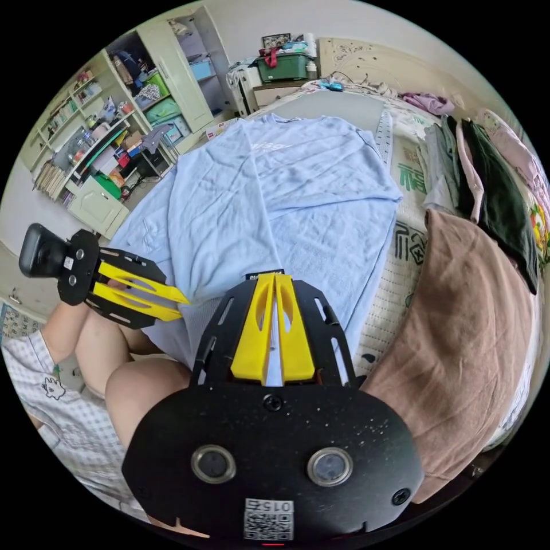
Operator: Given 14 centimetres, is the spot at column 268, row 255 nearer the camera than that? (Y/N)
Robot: N.
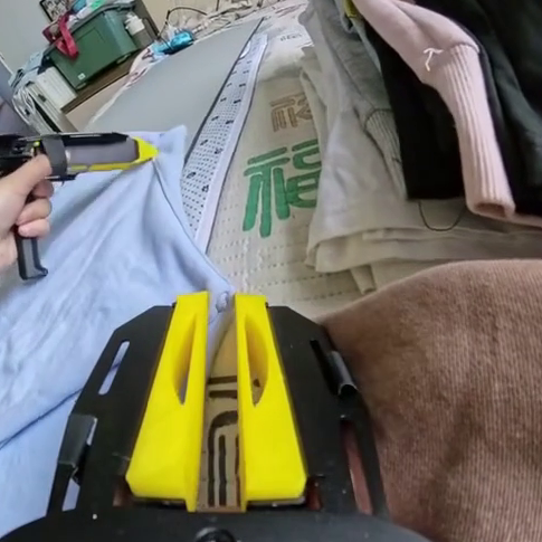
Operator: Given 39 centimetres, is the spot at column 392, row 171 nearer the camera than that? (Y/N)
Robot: Y.
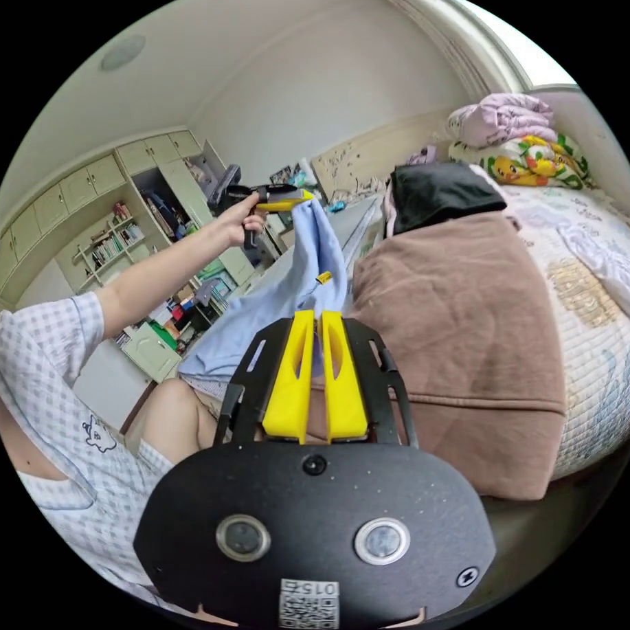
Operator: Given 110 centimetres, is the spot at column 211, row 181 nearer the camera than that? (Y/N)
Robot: N.
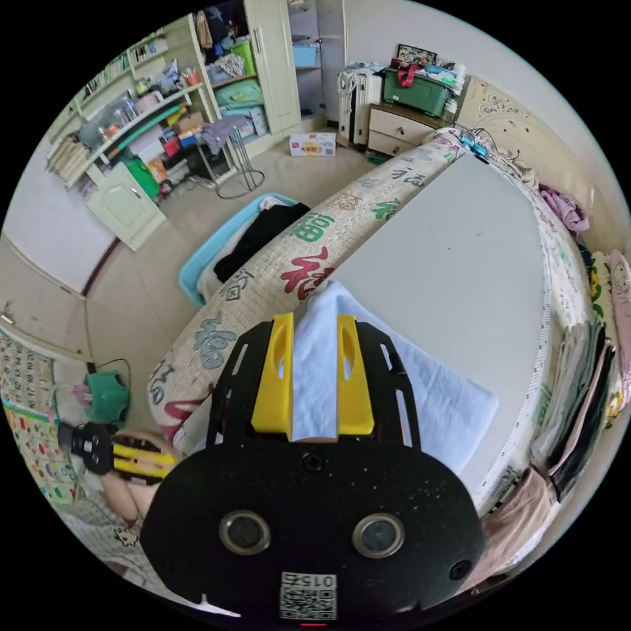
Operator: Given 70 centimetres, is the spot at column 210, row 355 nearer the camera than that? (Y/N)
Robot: Y.
